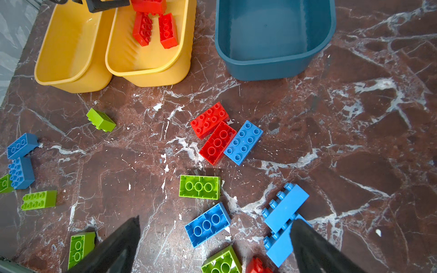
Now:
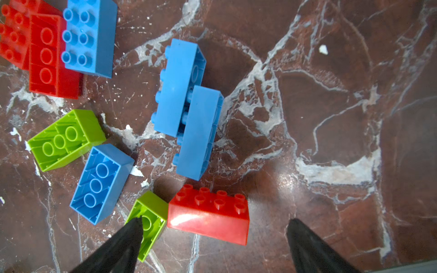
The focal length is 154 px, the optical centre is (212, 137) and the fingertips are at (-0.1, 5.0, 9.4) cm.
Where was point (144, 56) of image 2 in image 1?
[265, 167]
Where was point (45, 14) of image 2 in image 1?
[228, 126]
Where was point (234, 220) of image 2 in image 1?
out of view
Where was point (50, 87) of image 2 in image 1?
[210, 157]
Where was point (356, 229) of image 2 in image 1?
out of view
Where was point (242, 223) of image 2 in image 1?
out of view
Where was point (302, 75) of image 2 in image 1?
[360, 238]
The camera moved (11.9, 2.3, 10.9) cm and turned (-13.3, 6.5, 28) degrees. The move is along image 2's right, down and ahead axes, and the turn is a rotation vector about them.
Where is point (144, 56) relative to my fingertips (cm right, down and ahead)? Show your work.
Same point in image 1: (265, 167)
Lens distortion: small
With the camera's turn undone = (265, 167) rotated by (13.3, -6.5, -28) degrees = (246, 109)
Parallax in x = 246 - 144 = 102 px
Pixels from centre = 246 - 212 = 34 px
Depth = (focal length * move right - pixels from centre * move ahead) / parallax = (154 * 11.9 - 34 * 10.9) / 102 = (1832.6 - 370.6) / 102 = 1462 / 102 = 14.3 cm
Right of the camera ≈ -6.3 cm
Down from the camera ≈ -7.1 cm
From the fingertips = (right, down, depth) - fingertips = (-6.3, -7.1, 14.3) - (-0.1, 5.0, 9.4) = (-6.2, -12.1, 4.9) cm
Between the fingers? no
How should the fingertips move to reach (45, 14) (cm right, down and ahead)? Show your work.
Same point in image 1: (228, 126)
Lens distortion: small
With the camera's turn undone = (228, 126) rotated by (13.3, -6.5, -28) degrees = (195, 88)
Parallax in x = 195 - 45 = 150 px
Pixels from centre = 195 - 212 = -17 px
Depth = (focal length * move right - pixels from centre * move ahead) / parallax = (154 * 11.9 - (-17) * 10.9) / 150 = (1832.6 - (-185.3)) / 150 = 2017.9 / 150 = 13.5 cm
Right of the camera ≈ -14.7 cm
Down from the camera ≈ -10.1 cm
From the fingertips = (right, down, depth) - fingertips = (-14.7, -10.1, 13.5) - (-0.1, 5.0, 9.4) = (-14.6, -15.1, 4.1) cm
Between the fingers? no
